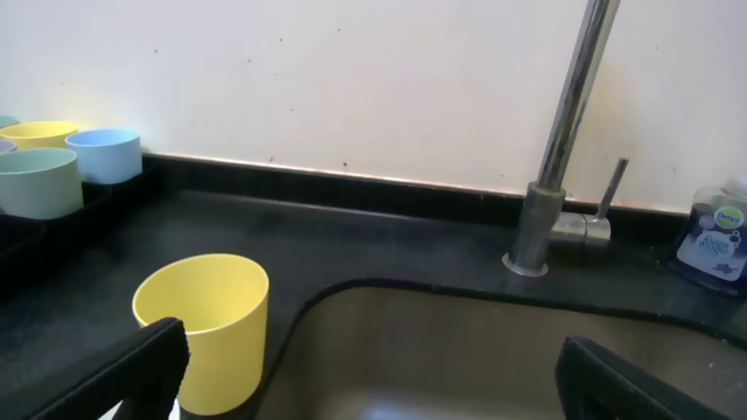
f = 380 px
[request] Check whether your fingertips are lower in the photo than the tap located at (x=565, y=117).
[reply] yes
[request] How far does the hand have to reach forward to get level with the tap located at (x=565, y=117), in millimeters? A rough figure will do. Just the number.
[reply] 279
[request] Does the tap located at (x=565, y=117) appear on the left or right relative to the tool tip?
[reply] right
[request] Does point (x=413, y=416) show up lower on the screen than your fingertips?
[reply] yes
